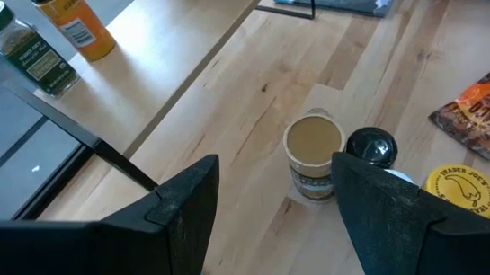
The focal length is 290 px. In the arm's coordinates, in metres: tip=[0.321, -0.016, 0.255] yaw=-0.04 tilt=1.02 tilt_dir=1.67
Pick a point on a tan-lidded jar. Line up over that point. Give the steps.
Tan-lidded jar: at (313, 157)
Where the gripper would land: below the image
Gap right in the image: about 0.021 m
Gap up in the image: about 0.082 m
Image right, in the arm's axes = (cos(yaw), sin(yaw)) = (cos(-0.04), sin(-0.04)) = (0.999, -0.040)
Image up, in the arm's axes = (-sin(yaw), cos(yaw)) = (0.040, 0.999)
Move = gap right * image right + gap up * image up = 0.021 * (0.999, -0.040) + 0.082 * (0.040, 0.999) = (0.024, 0.081) m
Target = tip + move = (0.321, -0.016) + (0.024, 0.081) = (0.345, 0.065) m
Distance to move = sqrt(0.024^2 + 0.081^2) = 0.084 m
Lined up already (within 0.02 m)? 0.084 >= 0.02, so no
